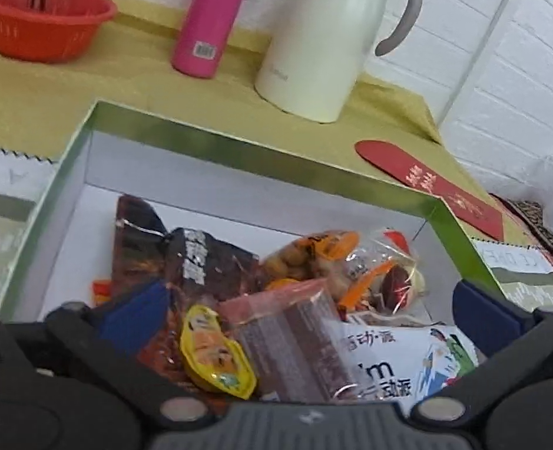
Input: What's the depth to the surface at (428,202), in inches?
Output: 13.6 in
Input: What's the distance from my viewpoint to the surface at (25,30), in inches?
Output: 14.5 in
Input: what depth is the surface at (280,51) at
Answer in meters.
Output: 0.545 m
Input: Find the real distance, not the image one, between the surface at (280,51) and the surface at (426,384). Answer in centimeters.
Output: 46.9 cm
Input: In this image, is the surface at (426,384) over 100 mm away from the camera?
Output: yes
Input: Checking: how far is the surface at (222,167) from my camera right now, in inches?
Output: 11.8 in
